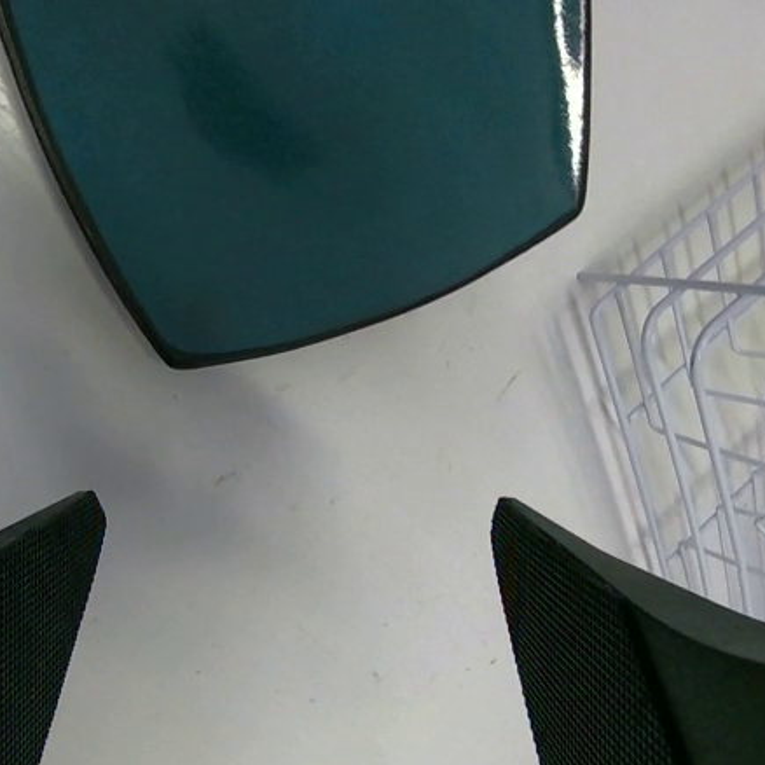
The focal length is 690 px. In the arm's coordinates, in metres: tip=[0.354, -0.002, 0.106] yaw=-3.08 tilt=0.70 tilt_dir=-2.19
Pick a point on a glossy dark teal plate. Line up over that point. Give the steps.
Glossy dark teal plate: at (285, 173)
Where the gripper would land: (169, 386)
Offset right in the picture ≈ 0.034 m
Offset up in the picture ≈ 0.068 m
Picture right, in the arm's axes = (cos(yaw), sin(yaw)) = (cos(-3.08), sin(-3.08)) = (-0.998, -0.062)
Picture up, in the arm's axes = (-sin(yaw), cos(yaw)) = (0.062, -0.998)
Move = offset right · picture right + offset up · picture up = 0.034 · (-0.998, -0.062) + 0.068 · (0.062, -0.998) = (-0.030, -0.070) m
New position = tip + move = (0.354, -0.002) + (-0.030, -0.070) = (0.324, -0.072) m
Distance to move = √((-0.030)² + (-0.070)²) = 0.076 m
Lined up already (within 0.02 m)? 0.076 ≥ 0.02, so no
